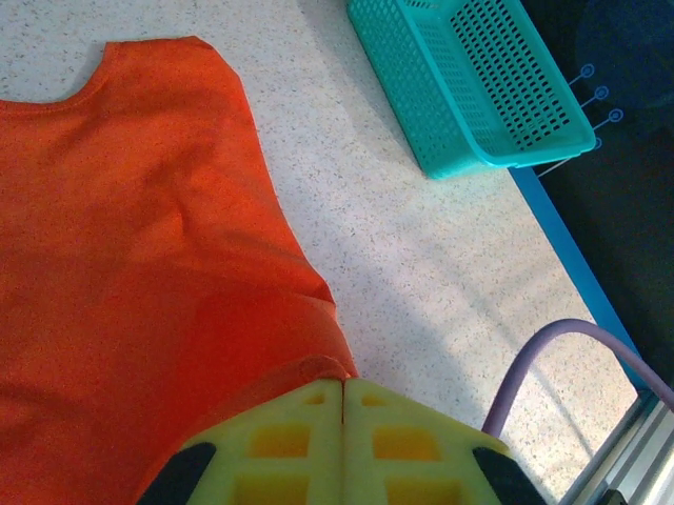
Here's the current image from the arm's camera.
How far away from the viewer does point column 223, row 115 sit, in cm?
39 centimetres
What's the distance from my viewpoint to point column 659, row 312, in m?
0.57 metres
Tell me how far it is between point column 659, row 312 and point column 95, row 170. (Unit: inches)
28 inches
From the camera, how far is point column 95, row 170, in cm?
33 centimetres
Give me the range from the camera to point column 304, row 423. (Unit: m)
0.07 metres
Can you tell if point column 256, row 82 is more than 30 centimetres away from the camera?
yes
